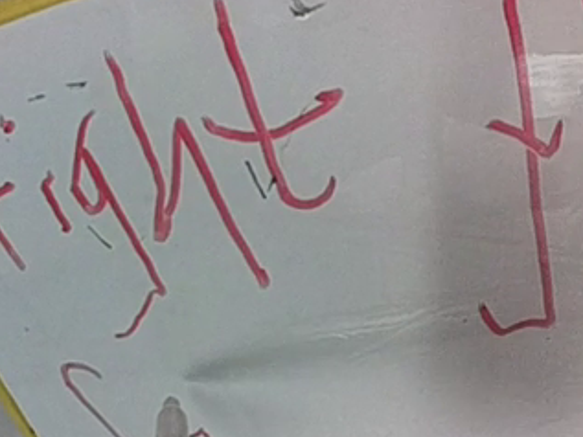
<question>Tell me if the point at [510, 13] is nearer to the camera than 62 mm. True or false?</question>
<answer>false</answer>
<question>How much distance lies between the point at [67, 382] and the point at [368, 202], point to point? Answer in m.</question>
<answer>approximately 0.114 m</answer>
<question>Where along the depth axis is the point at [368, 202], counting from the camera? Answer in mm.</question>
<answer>approximately 138 mm</answer>
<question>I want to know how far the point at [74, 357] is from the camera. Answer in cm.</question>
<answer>approximately 17.9 cm</answer>
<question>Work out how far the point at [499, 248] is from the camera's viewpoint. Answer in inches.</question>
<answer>approximately 5.4 in</answer>
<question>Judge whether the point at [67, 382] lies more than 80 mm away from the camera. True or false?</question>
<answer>true</answer>
